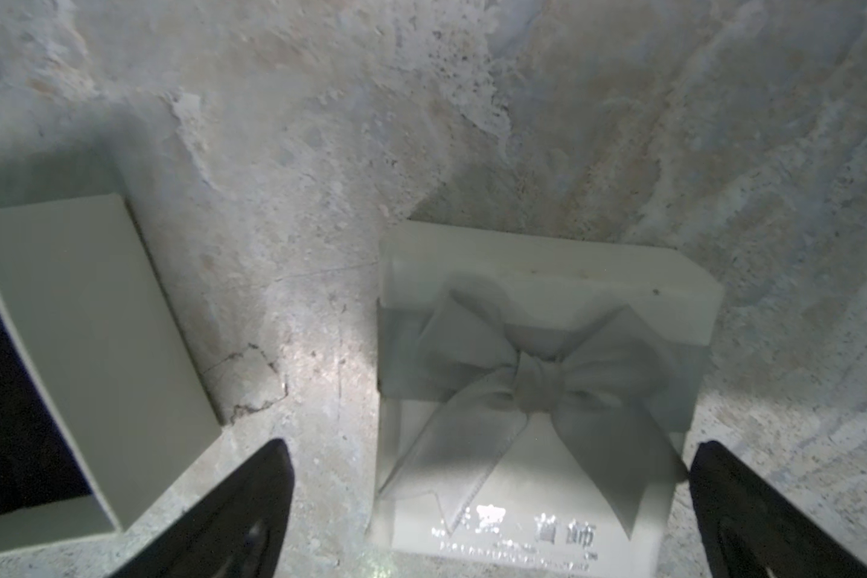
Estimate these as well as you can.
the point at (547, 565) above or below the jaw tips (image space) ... below
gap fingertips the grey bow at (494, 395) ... 2 cm
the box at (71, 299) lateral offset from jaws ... left: 10 cm
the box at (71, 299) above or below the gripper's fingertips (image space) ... above
